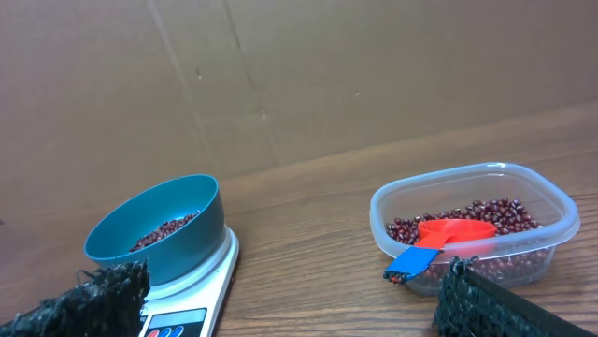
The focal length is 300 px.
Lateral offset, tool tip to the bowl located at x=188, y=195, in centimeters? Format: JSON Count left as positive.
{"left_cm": 16.2}

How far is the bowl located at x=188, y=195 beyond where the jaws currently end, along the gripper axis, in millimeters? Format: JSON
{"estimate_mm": 317}

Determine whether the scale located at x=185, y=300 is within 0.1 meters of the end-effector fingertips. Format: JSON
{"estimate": false}

